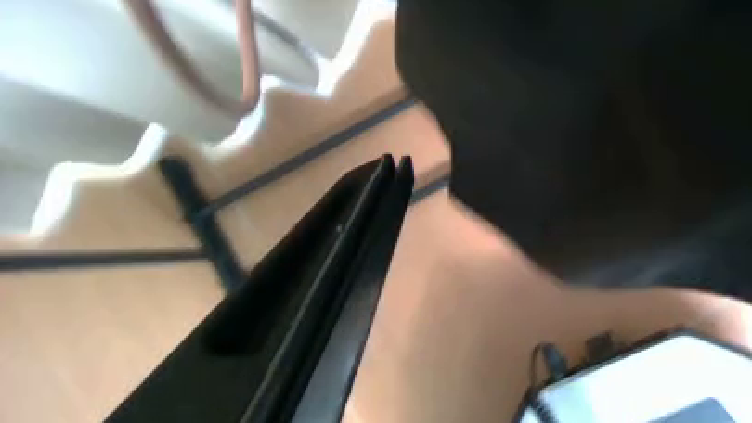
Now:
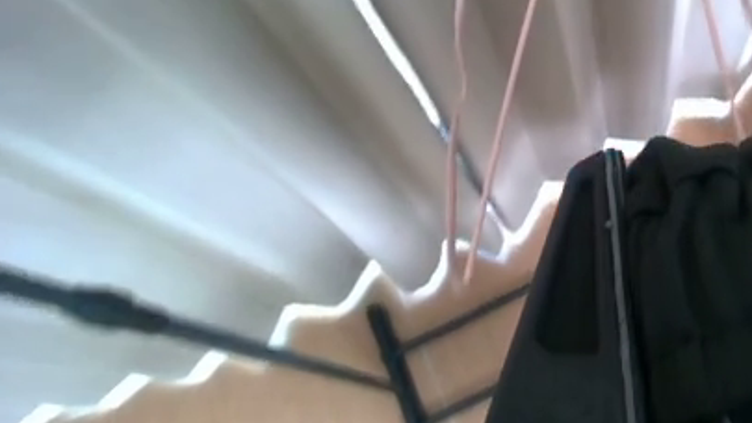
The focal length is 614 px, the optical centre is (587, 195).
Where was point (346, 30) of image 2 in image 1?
out of view
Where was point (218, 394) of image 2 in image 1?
out of view
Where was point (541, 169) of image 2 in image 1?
out of view
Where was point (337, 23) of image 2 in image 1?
out of view
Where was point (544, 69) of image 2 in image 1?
out of view
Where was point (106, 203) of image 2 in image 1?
out of view
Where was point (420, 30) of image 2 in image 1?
out of view
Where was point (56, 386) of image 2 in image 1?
out of view
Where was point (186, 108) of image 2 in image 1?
out of view
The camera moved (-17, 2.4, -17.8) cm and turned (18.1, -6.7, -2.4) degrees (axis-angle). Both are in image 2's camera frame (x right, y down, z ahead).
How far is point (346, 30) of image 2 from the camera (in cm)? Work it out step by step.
Match in image 1: out of view, so can't triangulate
Estimated depth: about 70.3 cm
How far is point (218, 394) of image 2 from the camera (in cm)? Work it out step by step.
Match in image 1: out of view, so can't triangulate
Estimated depth: about 131.6 cm
